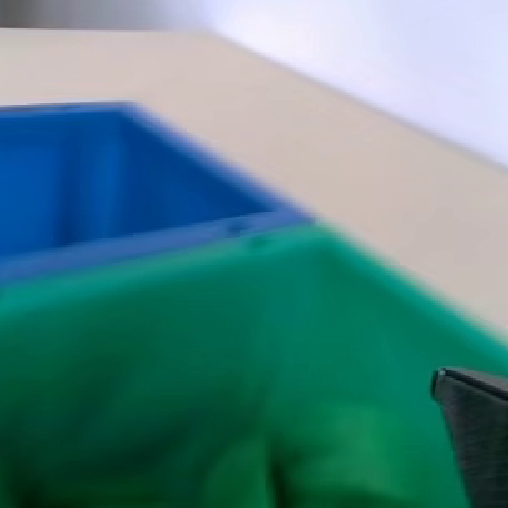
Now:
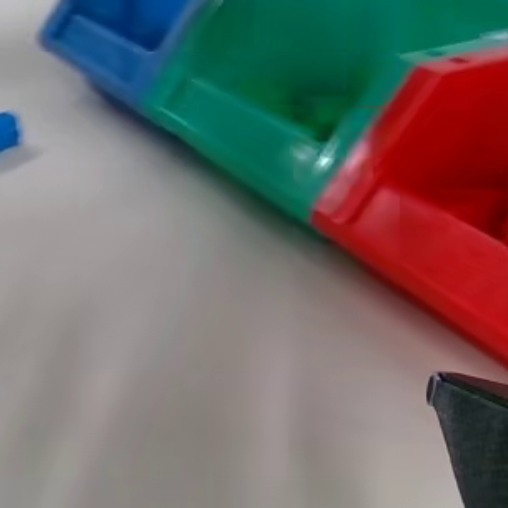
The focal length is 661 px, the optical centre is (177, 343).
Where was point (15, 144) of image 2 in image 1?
out of view
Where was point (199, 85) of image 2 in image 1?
out of view
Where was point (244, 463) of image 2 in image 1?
out of view
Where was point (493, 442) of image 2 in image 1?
on the gripper
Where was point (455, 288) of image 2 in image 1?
out of view
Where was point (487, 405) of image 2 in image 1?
on the gripper
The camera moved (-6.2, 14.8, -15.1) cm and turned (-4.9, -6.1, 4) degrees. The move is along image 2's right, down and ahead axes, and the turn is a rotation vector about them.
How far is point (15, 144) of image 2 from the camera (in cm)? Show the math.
Match in image 1: out of view, so can't triangulate
Estimated depth ≈ 33.1 cm
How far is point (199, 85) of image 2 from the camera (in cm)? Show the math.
Match in image 1: out of view, so can't triangulate
Estimated depth ≈ 29.6 cm
